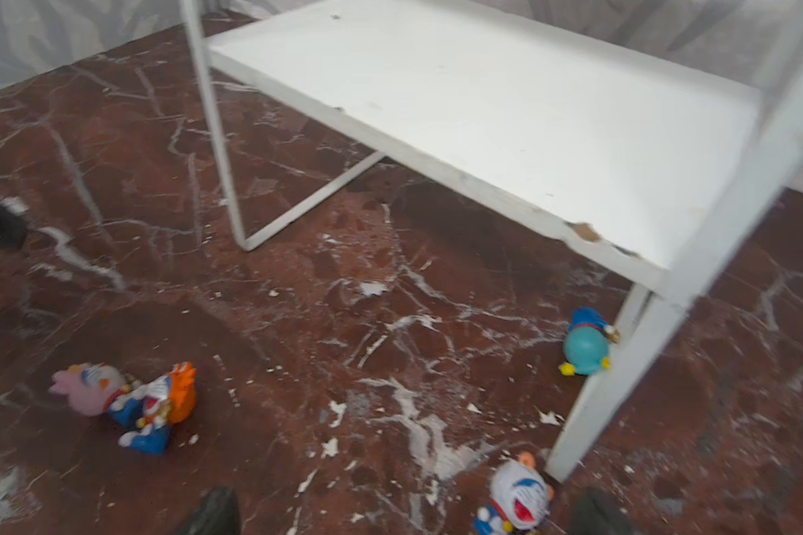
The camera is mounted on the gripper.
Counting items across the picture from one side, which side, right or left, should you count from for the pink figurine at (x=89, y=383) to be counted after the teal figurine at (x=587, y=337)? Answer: Right
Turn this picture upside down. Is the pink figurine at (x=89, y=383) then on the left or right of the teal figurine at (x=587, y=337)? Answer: Right
